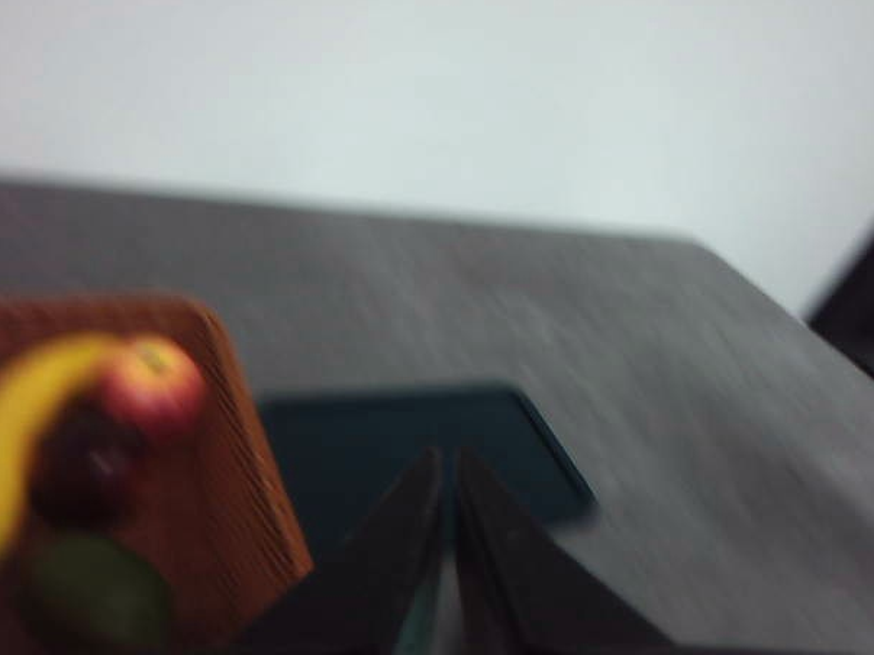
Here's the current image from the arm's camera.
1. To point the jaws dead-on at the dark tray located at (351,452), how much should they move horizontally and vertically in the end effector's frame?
7.7 centimetres to the left, 21.5 centimetres down
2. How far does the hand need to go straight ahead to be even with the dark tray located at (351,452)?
33.6 centimetres
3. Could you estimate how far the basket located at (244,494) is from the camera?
39.6 centimetres
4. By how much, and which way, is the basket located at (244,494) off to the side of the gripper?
12.3 centimetres to the left
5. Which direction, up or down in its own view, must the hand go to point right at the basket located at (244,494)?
Down
